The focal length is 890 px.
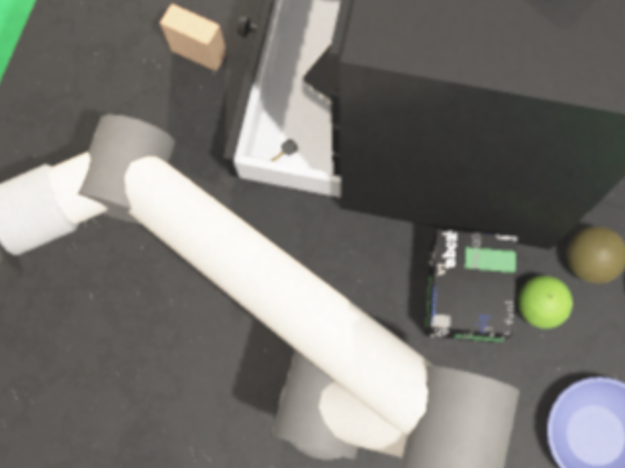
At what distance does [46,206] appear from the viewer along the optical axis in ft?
2.93

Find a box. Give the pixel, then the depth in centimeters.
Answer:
[194, 38], 106.5 centimeters

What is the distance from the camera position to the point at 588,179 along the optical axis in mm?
808

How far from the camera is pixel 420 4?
0.69 meters

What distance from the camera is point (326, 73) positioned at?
43.80 inches

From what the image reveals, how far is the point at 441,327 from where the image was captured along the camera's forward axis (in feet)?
3.19

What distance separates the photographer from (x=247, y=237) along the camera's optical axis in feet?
2.74

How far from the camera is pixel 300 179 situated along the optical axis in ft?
3.44

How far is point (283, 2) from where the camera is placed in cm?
109.8

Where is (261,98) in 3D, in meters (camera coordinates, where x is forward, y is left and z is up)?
(1.084, 0.062, 0.167)

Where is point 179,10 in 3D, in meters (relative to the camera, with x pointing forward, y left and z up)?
(1.074, 0.163, 0.274)
